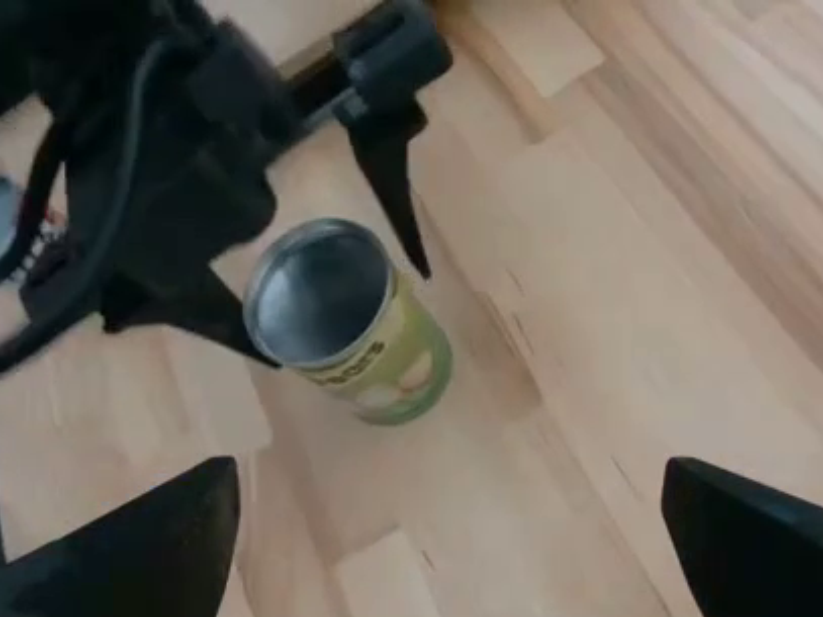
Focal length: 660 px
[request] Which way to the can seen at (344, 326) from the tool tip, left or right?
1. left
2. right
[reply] 1. left
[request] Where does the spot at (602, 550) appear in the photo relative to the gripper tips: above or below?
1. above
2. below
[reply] 2. below
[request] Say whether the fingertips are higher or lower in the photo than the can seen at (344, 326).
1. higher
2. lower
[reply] 2. lower
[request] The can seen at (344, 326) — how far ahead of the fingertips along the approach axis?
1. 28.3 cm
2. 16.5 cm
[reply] 2. 16.5 cm
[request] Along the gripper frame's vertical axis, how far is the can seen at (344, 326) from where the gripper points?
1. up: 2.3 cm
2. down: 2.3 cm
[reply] 2. down: 2.3 cm
